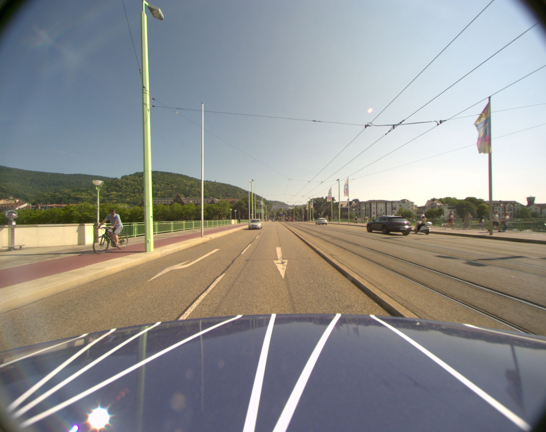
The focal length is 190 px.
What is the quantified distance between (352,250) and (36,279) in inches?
410

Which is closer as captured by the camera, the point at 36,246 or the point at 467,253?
the point at 467,253

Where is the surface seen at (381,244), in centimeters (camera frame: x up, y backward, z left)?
(-141, -1040, -580)

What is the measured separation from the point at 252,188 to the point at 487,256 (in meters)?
42.3

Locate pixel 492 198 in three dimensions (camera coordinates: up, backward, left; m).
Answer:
(1.38, -13.69, -15.61)

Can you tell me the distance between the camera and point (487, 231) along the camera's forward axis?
16294 millimetres

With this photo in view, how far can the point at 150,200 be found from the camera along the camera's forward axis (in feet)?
26.7

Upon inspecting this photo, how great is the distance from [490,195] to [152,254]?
2164 cm

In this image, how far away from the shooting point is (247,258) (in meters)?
7.97

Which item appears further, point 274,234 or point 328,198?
point 328,198

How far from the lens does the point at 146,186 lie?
799cm

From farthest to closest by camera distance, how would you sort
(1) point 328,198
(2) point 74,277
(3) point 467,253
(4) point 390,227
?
(1) point 328,198 → (4) point 390,227 → (3) point 467,253 → (2) point 74,277

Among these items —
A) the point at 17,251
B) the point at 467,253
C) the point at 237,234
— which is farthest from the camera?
the point at 237,234

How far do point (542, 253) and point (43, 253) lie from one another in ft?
71.5

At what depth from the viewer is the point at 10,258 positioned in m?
7.23

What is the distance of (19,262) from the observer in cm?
664

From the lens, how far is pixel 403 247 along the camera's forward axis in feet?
31.0

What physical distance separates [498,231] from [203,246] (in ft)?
74.9

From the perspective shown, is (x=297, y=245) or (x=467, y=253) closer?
(x=467, y=253)

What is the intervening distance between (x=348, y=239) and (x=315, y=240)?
85.3 inches

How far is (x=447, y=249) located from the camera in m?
8.47

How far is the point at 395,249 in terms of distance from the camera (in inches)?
341

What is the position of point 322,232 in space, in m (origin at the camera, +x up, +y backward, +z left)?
(-1.37, -18.97, -4.75)
